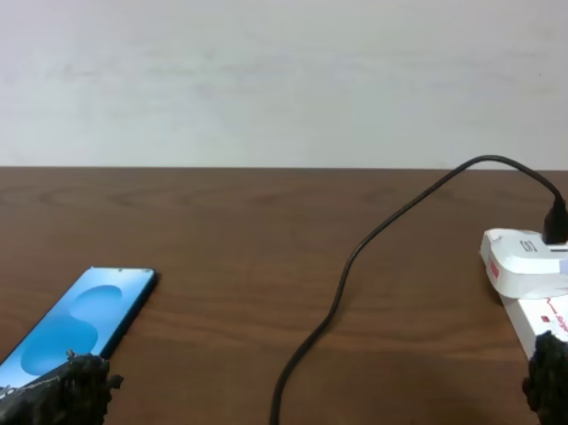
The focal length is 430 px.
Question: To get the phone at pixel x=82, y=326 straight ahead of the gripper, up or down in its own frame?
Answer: Down.

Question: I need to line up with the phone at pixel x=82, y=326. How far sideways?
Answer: 0.18 m to the left.

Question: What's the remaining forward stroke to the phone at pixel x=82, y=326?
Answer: Approx. 0.20 m.

